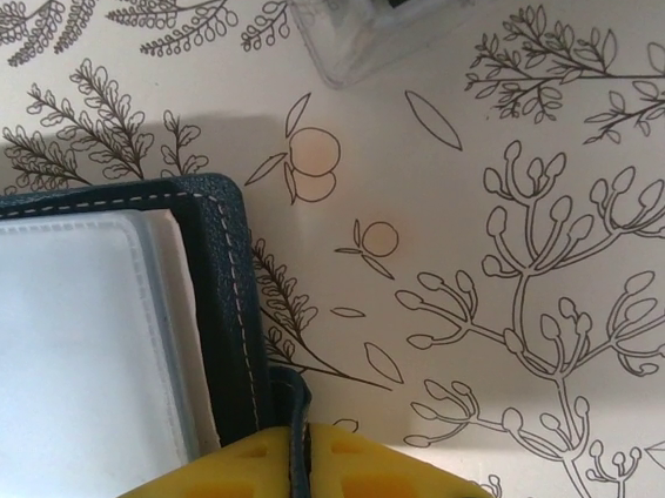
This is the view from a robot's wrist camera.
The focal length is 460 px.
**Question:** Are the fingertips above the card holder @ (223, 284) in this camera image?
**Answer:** No.

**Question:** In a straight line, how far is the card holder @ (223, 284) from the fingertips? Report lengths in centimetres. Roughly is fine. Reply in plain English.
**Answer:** The card holder @ (223, 284) is located 4 cm from the end effector's fingertips.

